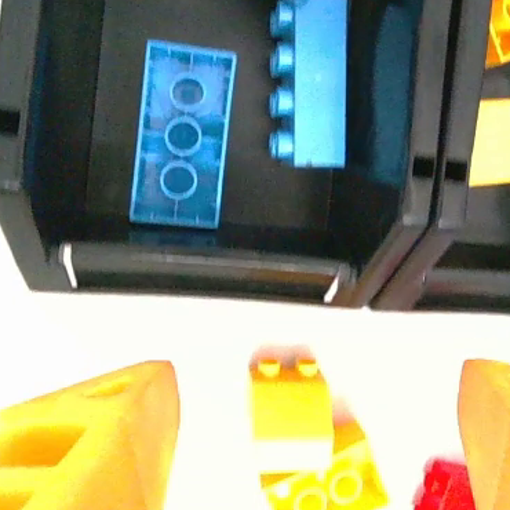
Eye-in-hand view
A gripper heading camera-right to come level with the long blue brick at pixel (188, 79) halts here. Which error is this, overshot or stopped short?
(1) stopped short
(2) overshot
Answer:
2
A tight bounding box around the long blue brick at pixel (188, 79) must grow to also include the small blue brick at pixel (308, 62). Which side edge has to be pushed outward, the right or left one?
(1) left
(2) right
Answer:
2
